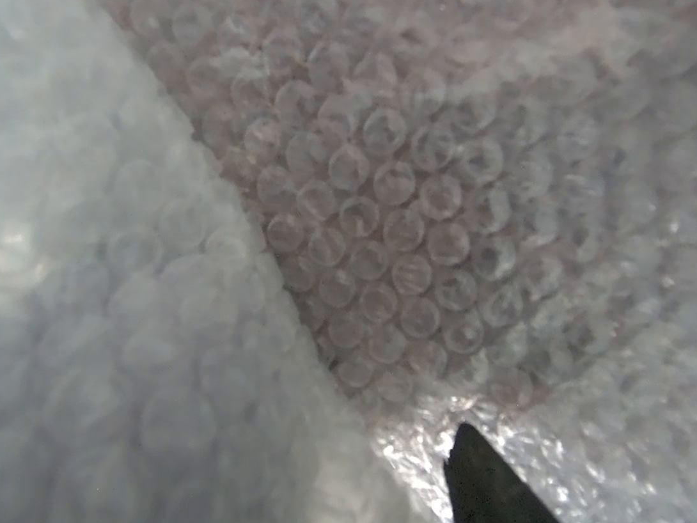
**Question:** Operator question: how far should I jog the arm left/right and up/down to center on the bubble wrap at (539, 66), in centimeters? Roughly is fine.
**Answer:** 5 cm right; 7 cm up

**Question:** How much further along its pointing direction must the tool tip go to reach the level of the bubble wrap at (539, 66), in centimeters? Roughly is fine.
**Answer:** about 3 cm

